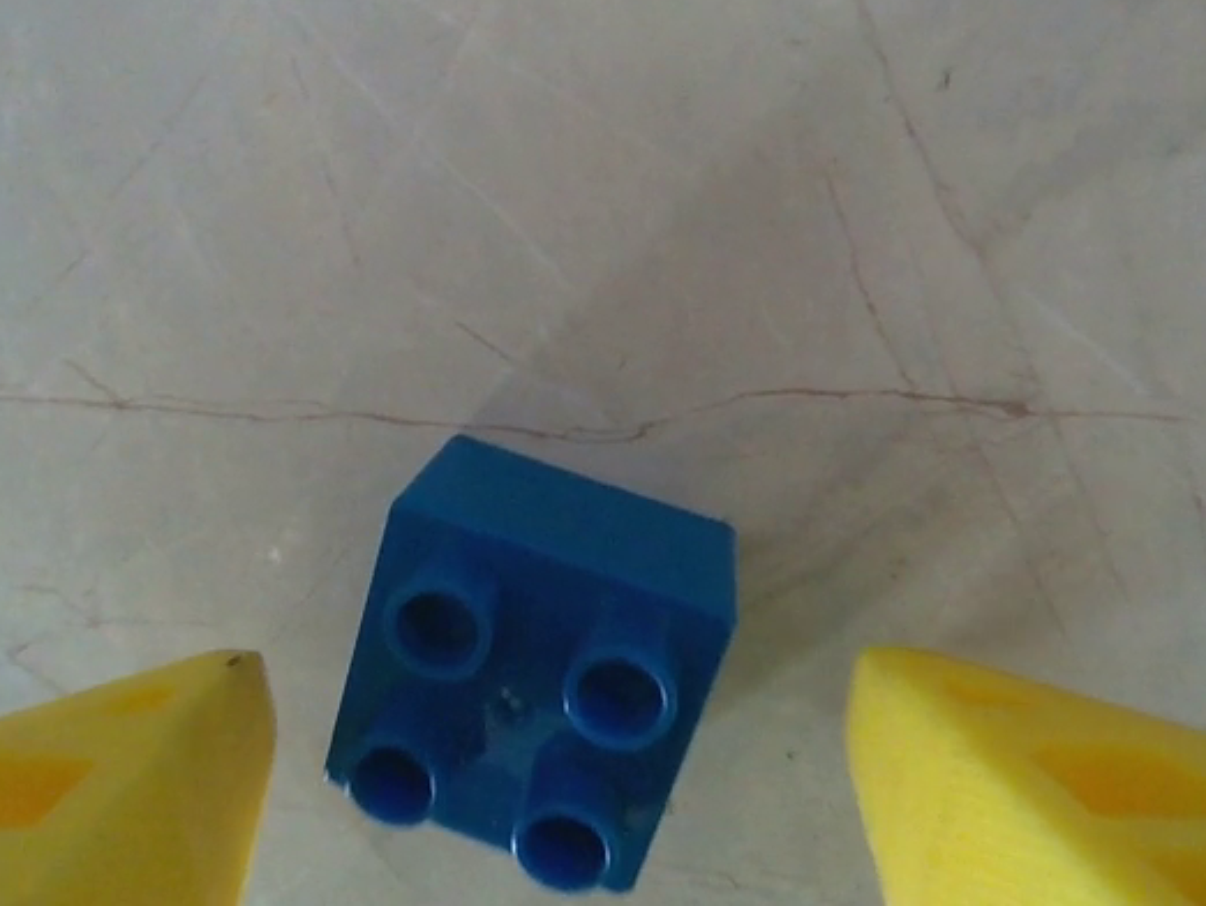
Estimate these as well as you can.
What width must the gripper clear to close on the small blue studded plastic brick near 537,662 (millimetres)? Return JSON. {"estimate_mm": 32}
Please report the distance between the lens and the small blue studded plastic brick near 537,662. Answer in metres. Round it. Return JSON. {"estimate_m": 0.08}
